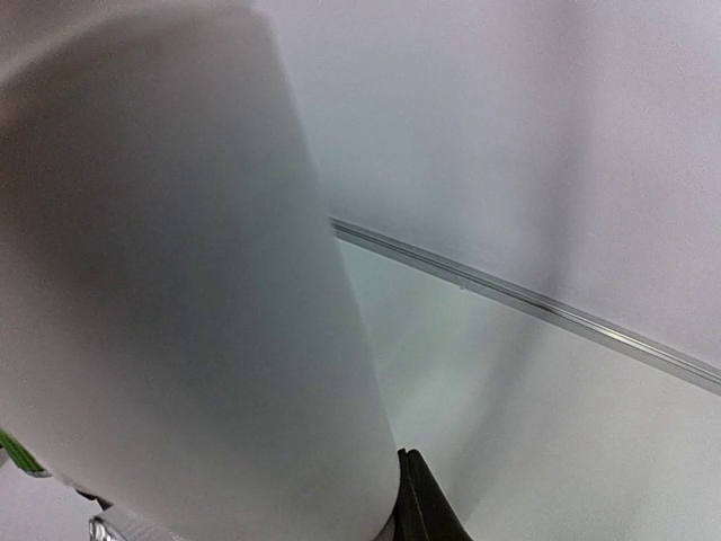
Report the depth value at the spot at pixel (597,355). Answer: Around 32.7 cm
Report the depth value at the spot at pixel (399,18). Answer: Around 32.6 cm
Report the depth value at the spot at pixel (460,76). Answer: Around 32.8 cm
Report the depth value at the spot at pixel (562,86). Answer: Around 26.8 cm
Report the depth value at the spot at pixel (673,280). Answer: Around 28.8 cm
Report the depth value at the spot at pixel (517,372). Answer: Around 34.0 cm
